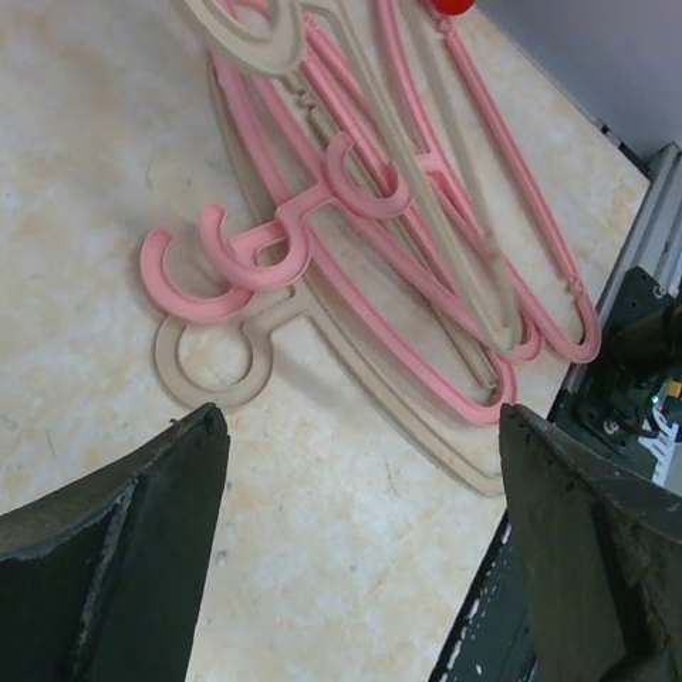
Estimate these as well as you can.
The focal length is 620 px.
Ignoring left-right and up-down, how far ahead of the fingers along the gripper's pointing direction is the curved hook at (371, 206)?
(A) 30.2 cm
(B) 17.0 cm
(A) 30.2 cm
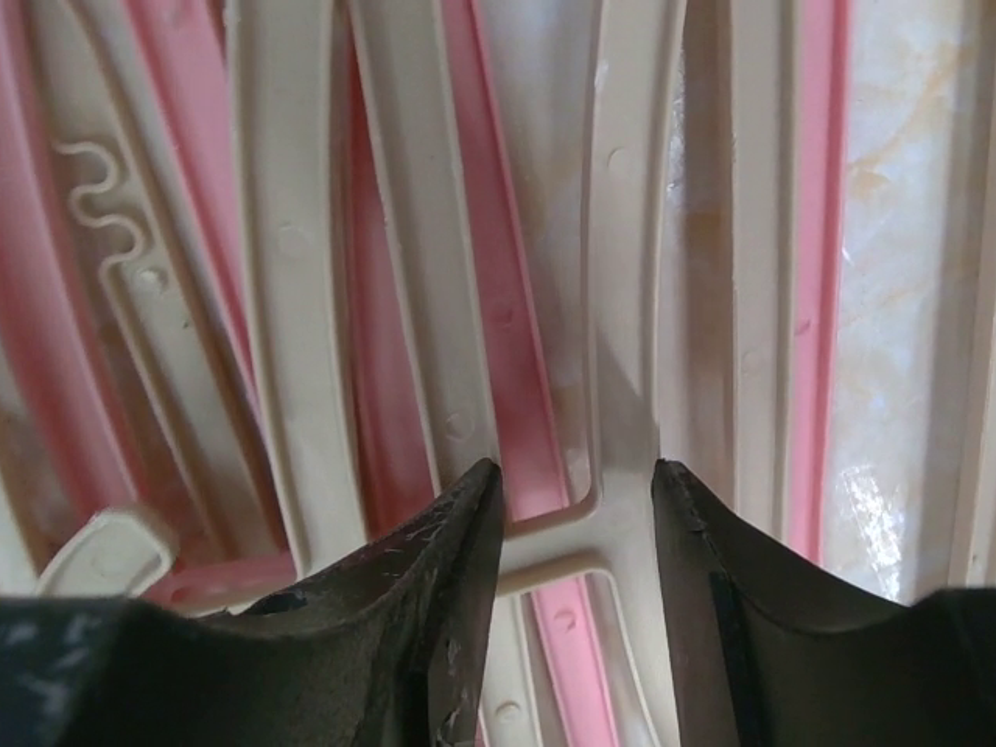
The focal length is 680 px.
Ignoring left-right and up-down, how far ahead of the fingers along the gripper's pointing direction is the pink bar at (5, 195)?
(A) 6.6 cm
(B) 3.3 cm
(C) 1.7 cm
(B) 3.3 cm
